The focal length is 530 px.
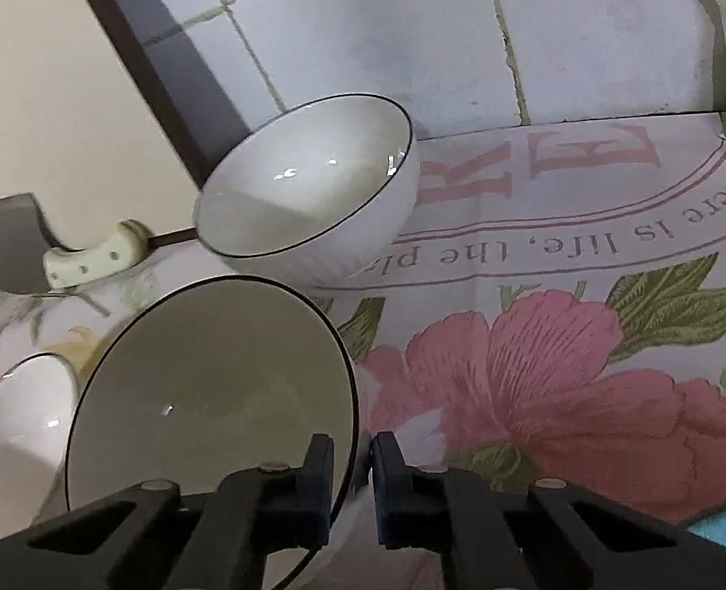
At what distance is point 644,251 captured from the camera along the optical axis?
0.227m

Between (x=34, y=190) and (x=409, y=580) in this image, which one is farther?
(x=34, y=190)

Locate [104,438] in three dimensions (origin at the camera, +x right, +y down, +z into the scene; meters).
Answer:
(-0.092, 0.050, 0.170)

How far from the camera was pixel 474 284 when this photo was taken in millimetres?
251

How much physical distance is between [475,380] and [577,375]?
4.3cm

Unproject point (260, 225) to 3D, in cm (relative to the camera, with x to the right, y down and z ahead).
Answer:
(-5.7, -3.9, 29.4)

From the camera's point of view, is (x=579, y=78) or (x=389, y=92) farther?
(x=389, y=92)

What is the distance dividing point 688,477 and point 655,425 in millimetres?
25

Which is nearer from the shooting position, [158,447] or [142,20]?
[158,447]

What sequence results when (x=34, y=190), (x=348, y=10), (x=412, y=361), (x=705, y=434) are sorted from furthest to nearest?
(x=34, y=190), (x=348, y=10), (x=412, y=361), (x=705, y=434)

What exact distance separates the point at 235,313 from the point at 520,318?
124mm

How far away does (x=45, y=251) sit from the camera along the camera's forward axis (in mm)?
392

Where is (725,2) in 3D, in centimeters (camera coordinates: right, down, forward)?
(18.6, -15.3, 19.8)

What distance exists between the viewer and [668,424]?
17.7 centimetres

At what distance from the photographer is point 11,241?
1.299ft

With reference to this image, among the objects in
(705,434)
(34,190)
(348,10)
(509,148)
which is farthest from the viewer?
(34,190)

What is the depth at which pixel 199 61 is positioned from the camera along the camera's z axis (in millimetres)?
319

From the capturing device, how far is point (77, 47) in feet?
0.873

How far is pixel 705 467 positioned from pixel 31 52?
41.8cm

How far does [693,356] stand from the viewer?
0.618 ft

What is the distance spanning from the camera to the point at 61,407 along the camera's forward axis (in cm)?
25.4

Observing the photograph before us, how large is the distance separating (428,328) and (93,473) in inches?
6.14

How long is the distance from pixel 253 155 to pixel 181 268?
96 millimetres
